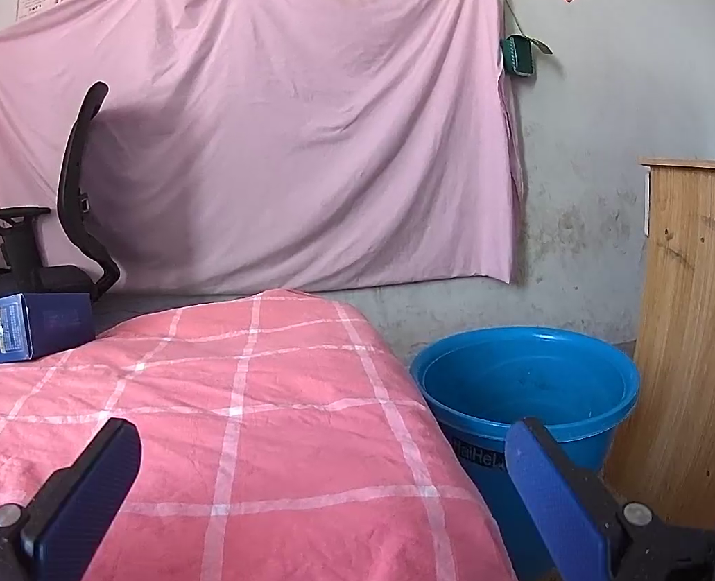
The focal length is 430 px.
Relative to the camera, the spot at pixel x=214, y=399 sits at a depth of 28.7 centimetres.
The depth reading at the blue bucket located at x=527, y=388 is 54.7 centimetres.
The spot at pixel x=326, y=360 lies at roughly 34.5 centimetres from the camera.
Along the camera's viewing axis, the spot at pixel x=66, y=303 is 43.4 centimetres out.
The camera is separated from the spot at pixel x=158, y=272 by 119.9 centimetres.
